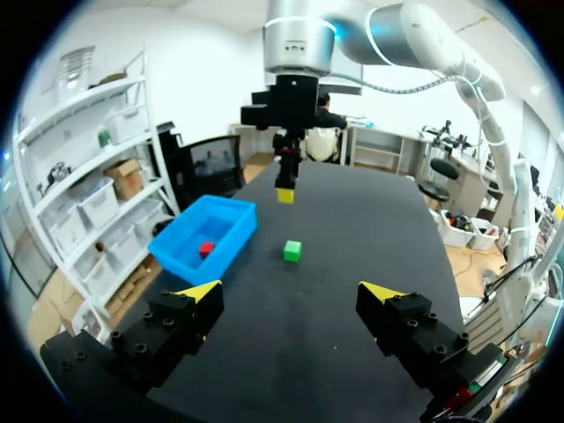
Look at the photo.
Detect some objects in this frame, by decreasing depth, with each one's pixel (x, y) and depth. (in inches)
white storage shelf: [360, 145]; 100.0 in
white plastic bin: [150, 211]; 51.4 in
black office chair: [429, 189]; 48.8 in
black office chair: [213, 165]; 45.4 in
blue plastic bin: [229, 223]; 19.2 in
green cube: [293, 248]; 14.8 in
red cube: [205, 248]; 14.6 in

